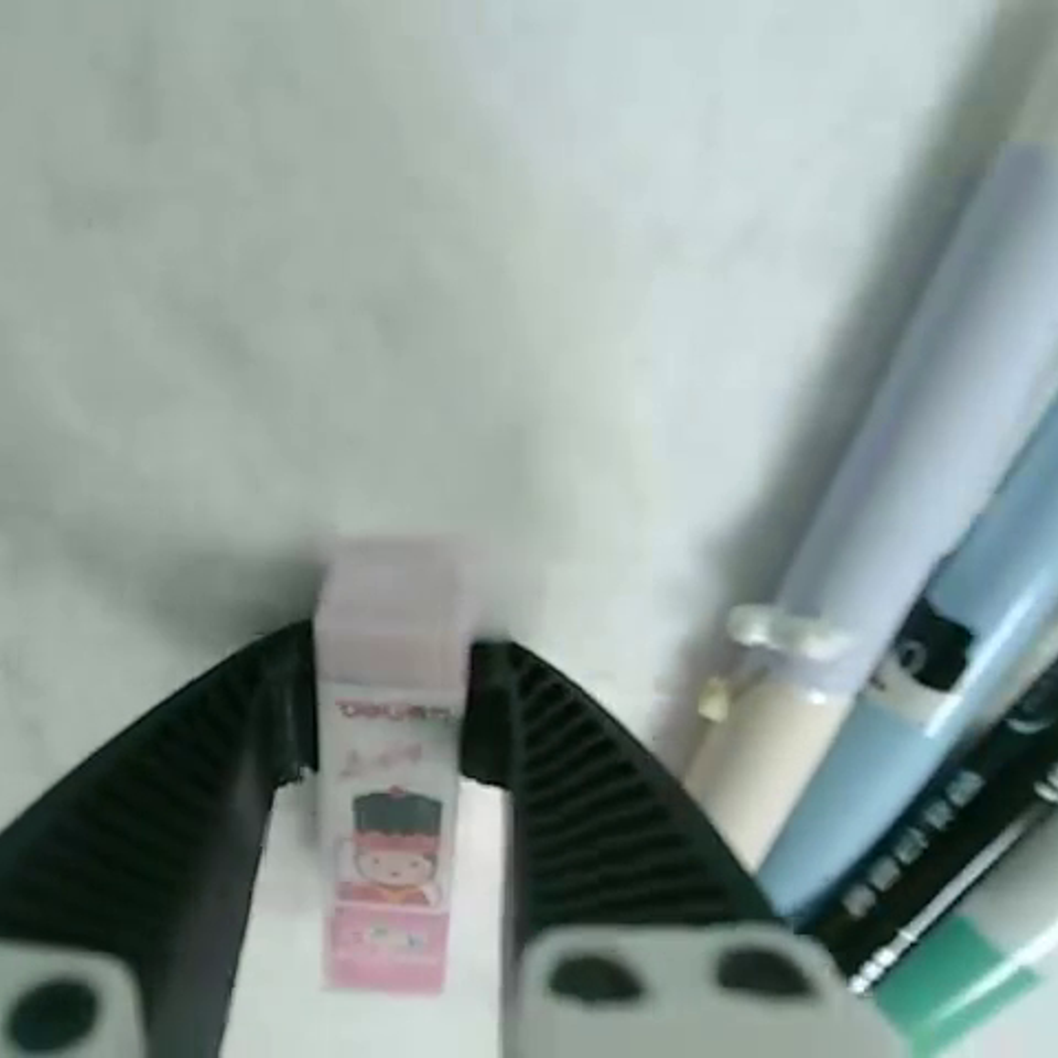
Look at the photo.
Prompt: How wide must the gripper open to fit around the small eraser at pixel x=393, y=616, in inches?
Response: 0.7 inches

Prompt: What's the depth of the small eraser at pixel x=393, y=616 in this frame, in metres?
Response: 0.129 metres

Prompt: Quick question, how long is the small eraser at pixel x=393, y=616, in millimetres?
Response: 71 millimetres

